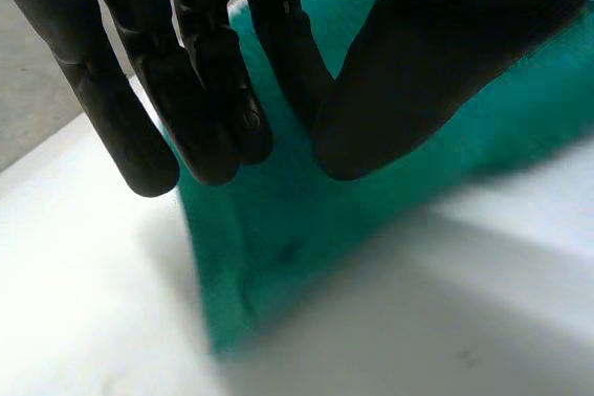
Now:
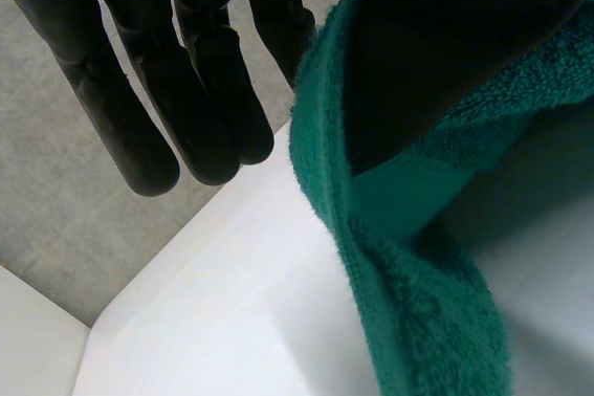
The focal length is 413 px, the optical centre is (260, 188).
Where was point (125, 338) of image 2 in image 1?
out of view
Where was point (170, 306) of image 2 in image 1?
out of view
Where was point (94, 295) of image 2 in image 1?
out of view
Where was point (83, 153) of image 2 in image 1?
out of view
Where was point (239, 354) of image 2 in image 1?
out of view
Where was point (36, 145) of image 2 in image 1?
out of view
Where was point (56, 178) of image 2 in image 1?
out of view
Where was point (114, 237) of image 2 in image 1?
out of view
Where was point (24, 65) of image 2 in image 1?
out of view
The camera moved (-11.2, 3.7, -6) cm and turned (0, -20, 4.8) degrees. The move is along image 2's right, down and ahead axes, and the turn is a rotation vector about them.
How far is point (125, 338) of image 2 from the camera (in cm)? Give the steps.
Match in image 1: out of view, so can't triangulate
Depth by eye ≈ 51.4 cm
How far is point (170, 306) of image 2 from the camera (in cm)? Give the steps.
Match in image 1: out of view, so can't triangulate
Depth by eye ≈ 47.8 cm
